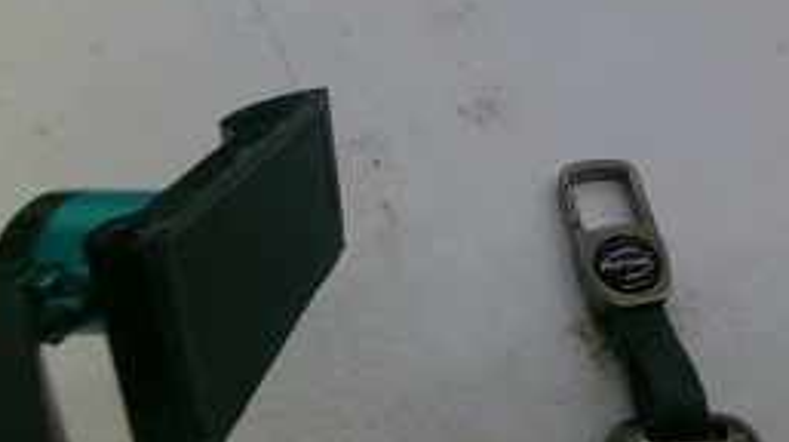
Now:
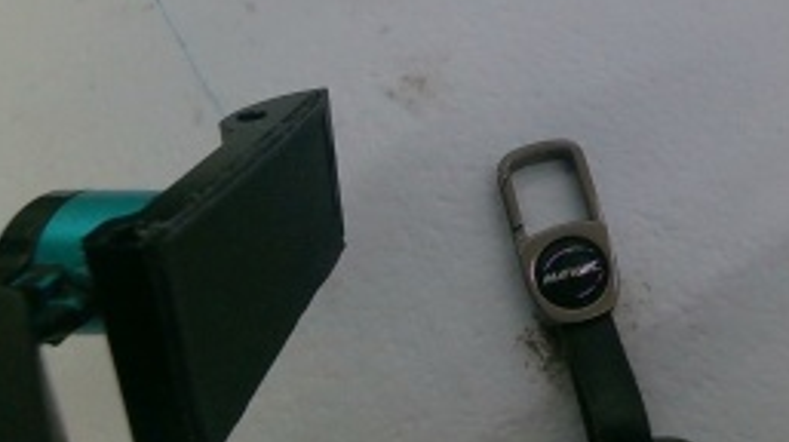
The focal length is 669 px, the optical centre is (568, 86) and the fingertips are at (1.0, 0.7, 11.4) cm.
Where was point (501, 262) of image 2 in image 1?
[557, 258]
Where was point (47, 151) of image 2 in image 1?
[147, 118]
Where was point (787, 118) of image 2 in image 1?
out of view
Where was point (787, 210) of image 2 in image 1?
out of view
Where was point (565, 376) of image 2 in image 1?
[614, 364]
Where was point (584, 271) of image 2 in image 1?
[639, 263]
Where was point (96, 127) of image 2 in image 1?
[193, 104]
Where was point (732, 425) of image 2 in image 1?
[775, 428]
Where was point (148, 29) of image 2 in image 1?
[252, 36]
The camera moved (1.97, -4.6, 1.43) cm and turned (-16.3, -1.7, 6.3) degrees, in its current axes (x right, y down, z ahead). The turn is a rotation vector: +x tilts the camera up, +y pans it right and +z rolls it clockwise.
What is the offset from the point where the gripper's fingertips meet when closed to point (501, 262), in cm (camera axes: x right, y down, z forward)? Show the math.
Same point in image 1: (557, 258)
Lens distortion: small
With the camera's turn undone = (557, 258) rotated by (16.3, 1.7, -6.3) degrees = (585, 63)
Parallax in y = 63 - 262 = -199 px
Pixels from centre = 63 - 86 = -23 px
Depth = (focal length * move down - pixels from centre * move ahead) / parallax = (669 * (-4.6) - (-23) * 1.43) / (-199) = (-3077.4 - (-32.89)) / (-199) = -3044.51 / (-199) = 15.3 cm
Right of the camera = (x - centre x) * depth / focal length = (501 - 568) * 15.3 / 669 = -1.5 cm
Down from the camera = (y - centre y) * depth / focal length = (262 - 86) * 15.3 / 669 = 4.0 cm
Offset = (right, down, depth) - fingertips = (-1.5, 4.0, 15.3) - (1.0, 0.7, 11.4) = (-2.5, 3.3, 3.9) cm
Would closing now pinch that exact spot? no
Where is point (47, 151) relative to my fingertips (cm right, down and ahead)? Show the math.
Same point in image 1: (147, 118)
Lens distortion: small
With the camera's turn undone = (147, 118) rotated by (16.3, 1.7, -6.3) degrees = (163, -28)
Parallax in y = -28 - 151 = -179 px
Pixels from centre = -28 - 86 = -114 px
Depth = (focal length * move down - pixels from centre * move ahead) / parallax = (669 * (-4.6) - (-114) * 1.43) / (-179) = (-3077.4 - (-163.02)) / (-179) = -2914.38 / (-179) = 16.3 cm
Right of the camera ~ -12.9 cm
Down from the camera ~ 1.6 cm
Offset = (right, down, depth) - fingertips = (-12.9, 1.6, 16.3) - (1.0, 0.7, 11.4) = (-13.9, 0.9, 4.9) cm
Would closing now pinch that exact spot? no
